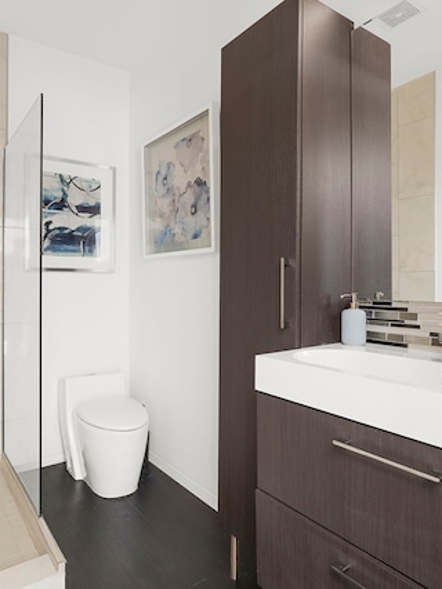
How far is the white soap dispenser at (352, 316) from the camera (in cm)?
144.0
